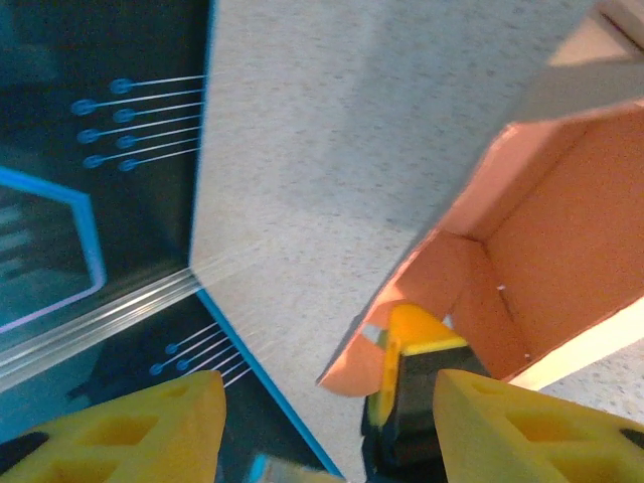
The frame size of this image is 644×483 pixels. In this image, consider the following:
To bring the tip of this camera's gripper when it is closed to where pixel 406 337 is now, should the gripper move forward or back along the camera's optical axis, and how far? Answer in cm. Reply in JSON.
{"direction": "forward", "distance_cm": 9.6}

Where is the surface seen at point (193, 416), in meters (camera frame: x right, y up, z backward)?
(-0.025, -0.032, -0.074)

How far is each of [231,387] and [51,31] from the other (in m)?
0.570

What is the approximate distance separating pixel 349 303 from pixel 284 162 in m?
0.159

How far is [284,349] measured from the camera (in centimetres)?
57.2

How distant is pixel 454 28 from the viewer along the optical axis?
230mm

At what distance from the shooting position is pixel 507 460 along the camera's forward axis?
0.192ft

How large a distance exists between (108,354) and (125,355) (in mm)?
27

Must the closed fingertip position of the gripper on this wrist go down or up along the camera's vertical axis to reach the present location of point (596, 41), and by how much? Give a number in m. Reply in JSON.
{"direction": "up", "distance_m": 0.131}

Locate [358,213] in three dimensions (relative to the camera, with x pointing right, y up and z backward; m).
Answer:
(0.031, 0.028, -0.349)

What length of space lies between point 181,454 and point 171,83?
457 millimetres

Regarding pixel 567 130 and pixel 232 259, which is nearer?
pixel 567 130

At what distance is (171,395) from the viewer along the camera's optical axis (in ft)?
0.257

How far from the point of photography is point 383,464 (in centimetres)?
18.0

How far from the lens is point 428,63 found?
0.819ft

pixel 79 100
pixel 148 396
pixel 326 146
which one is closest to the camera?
pixel 148 396

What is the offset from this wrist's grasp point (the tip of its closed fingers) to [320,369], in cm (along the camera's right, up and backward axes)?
(-0.5, -12.8, -42.2)

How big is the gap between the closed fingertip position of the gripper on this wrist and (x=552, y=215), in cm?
18.7

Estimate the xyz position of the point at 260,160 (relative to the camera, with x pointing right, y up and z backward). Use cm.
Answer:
(-6.9, 9.2, -42.8)

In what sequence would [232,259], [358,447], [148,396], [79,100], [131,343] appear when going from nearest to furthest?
1. [148,396]
2. [79,100]
3. [358,447]
4. [232,259]
5. [131,343]

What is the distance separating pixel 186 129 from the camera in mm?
505

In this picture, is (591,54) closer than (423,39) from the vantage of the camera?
Yes

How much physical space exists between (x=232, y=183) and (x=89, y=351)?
16.25 inches

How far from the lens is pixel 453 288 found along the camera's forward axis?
0.761 ft

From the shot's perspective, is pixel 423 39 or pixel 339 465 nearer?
pixel 423 39

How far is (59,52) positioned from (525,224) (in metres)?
0.406

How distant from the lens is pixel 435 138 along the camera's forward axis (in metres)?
0.267
